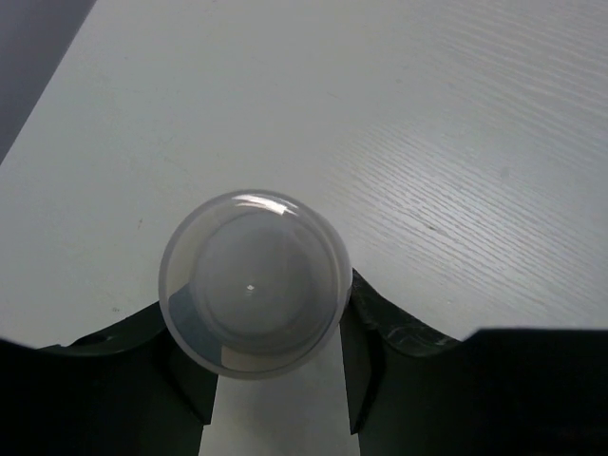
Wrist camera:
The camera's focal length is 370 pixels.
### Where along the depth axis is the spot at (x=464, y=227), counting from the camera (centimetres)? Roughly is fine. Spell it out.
twenty-two centimetres

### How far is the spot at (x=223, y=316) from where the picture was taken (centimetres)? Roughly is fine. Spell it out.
nine centimetres

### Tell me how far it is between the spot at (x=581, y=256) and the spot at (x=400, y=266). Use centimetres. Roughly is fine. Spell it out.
ten centimetres

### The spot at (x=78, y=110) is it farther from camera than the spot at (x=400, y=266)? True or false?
true

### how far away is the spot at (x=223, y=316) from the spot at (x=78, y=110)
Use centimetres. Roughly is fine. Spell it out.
twenty-seven centimetres

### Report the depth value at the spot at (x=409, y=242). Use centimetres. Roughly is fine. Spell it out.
twenty-two centimetres

